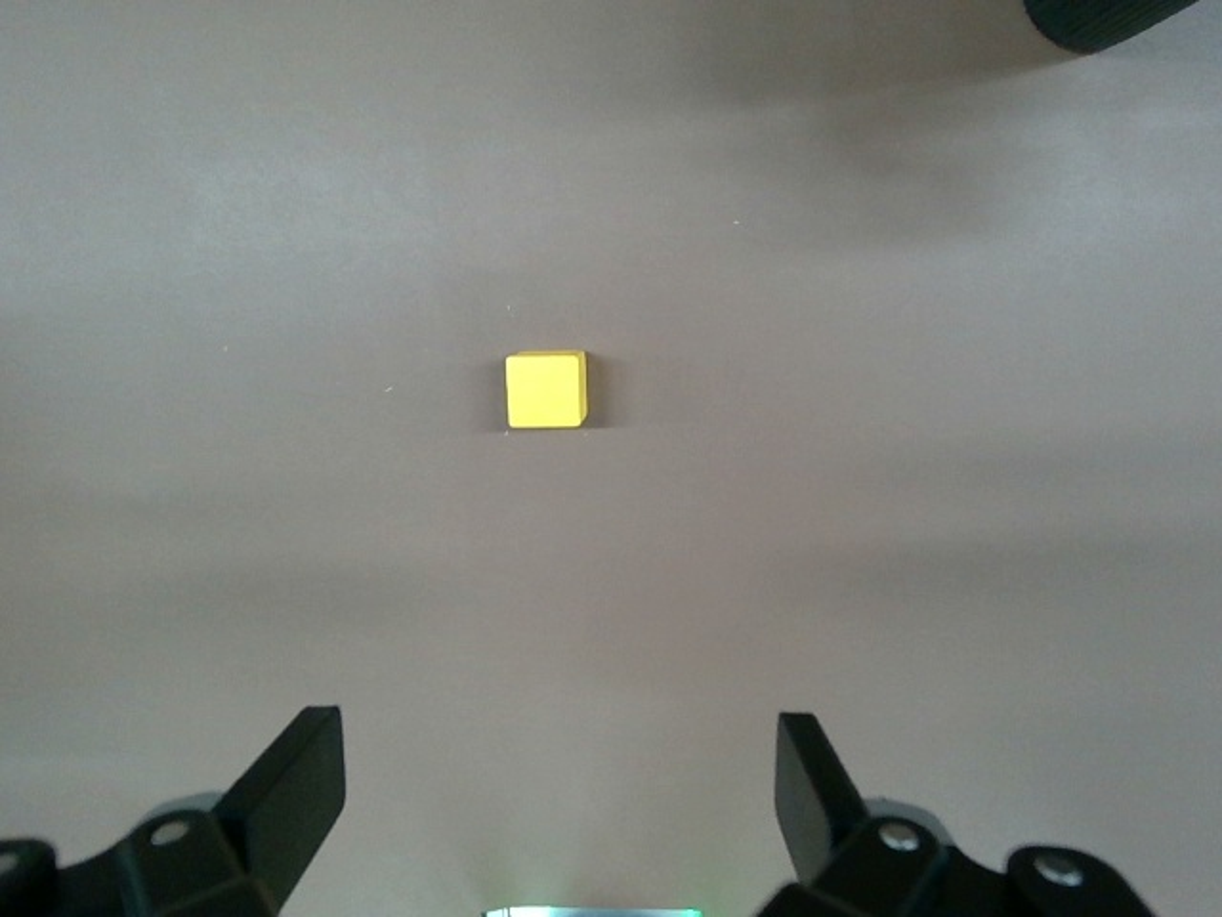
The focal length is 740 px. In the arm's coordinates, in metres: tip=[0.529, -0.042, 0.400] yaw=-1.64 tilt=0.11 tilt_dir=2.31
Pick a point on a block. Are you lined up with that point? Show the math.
Block: pixel (545, 390)
Where the gripper would land: (637, 436)
Error right in the picture ≈ -0.061 m
Error up in the picture ≈ 0.040 m
Picture right, in the arm's axes = (cos(yaw), sin(yaw)) = (cos(-1.64), sin(-1.64)) = (-0.069, -0.998)
Picture up, in the arm's axes = (-sin(yaw), cos(yaw)) = (0.998, -0.069)
Move = error right × picture right + error up × picture up = -0.061 × (-0.069, -0.998) + 0.040 × (0.998, -0.069) = (0.044, 0.058) m
Target = tip + move = (0.529, -0.042) + (0.044, 0.058) = (0.573, 0.016) m
Distance to move = √(0.044² + 0.058²) = 0.073 m
Lined up (within 0.02 m)? 0.073 ≥ 0.02, so no
